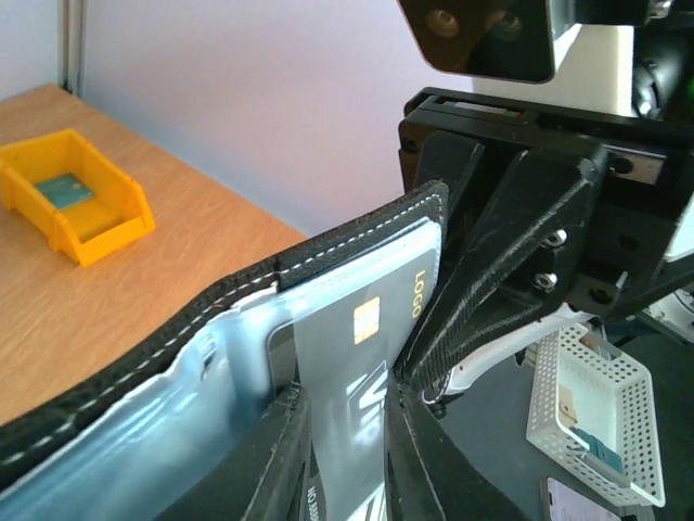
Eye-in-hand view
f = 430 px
Compare the depth of pixel <536, 448> and pixel <437, 479>; which is closer to the camera? Pixel <437, 479> is nearer the lens.
Please determine how far apart pixel <536, 448> and pixel <120, 35> are. Use m. Roughly 1.004m in a straight line.
Estimate how far from the lens pixel <84, 74> is. Use m. About 0.778m from the camera.
Find the distance between pixel <558, 56> and the camera. Use m. Around 0.111m.
which is nearer, pixel <239, 426> or pixel <84, 220> The closer one is pixel <239, 426>.
Less than 0.3m from the camera: is that where pixel <120, 35> is? Reply YES or NO. NO
